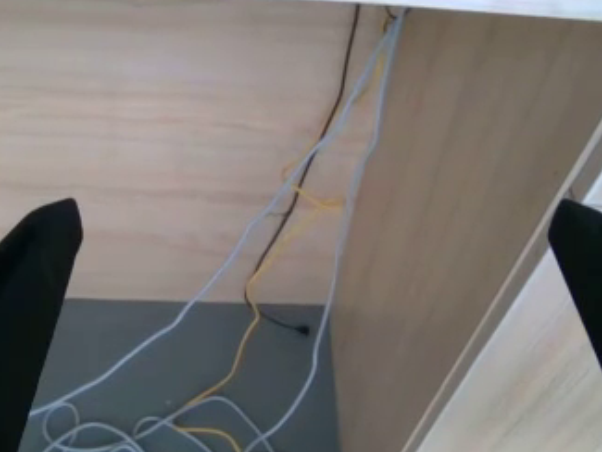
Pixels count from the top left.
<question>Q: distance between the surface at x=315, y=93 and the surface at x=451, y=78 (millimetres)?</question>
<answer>approx 301 mm</answer>
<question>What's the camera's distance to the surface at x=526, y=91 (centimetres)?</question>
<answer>Around 49.5 cm.</answer>
